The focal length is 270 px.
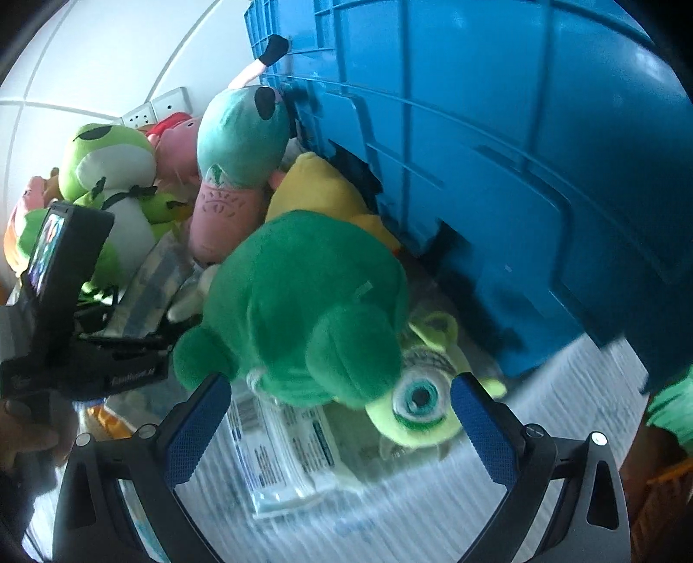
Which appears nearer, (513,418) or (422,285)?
(513,418)

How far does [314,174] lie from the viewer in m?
0.18

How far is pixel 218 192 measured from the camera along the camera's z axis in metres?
0.21

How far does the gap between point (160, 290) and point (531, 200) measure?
0.24 meters

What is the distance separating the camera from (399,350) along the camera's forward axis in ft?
0.32

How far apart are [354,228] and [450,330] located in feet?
0.27

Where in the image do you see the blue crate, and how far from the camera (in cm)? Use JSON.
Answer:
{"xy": [520, 151], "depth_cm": 5.8}

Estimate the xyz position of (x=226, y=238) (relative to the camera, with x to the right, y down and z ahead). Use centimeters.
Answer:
(-10.0, -5.0, 21.4)

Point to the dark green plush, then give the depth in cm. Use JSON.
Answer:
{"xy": [303, 303], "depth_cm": 11.2}

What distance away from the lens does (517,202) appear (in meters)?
0.07

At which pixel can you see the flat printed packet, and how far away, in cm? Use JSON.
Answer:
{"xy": [282, 451], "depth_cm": 14.2}

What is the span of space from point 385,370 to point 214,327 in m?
0.09

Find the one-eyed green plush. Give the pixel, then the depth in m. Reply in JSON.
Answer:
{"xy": [416, 403], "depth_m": 0.131}

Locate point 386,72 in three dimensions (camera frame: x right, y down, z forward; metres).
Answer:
(0.020, -0.101, 0.088)

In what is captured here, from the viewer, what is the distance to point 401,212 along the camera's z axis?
0.14 metres

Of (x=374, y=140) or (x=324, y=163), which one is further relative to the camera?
(x=324, y=163)

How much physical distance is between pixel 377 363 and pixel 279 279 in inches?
2.26

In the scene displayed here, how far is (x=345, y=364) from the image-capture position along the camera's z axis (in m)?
0.09

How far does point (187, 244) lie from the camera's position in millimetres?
213

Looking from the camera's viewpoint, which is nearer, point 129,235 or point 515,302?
point 515,302

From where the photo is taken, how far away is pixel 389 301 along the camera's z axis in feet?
0.39
